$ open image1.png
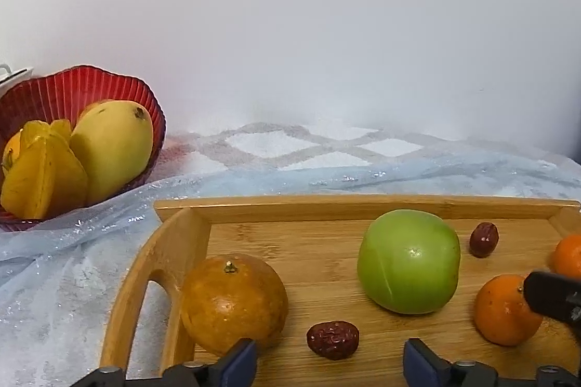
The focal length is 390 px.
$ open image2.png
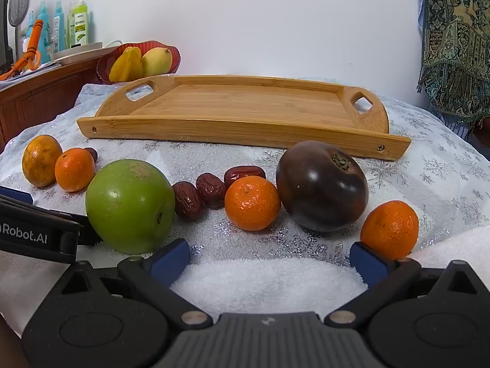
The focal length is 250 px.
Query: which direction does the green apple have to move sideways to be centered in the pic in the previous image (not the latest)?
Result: Left
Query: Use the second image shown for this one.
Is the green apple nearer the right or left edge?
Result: Left
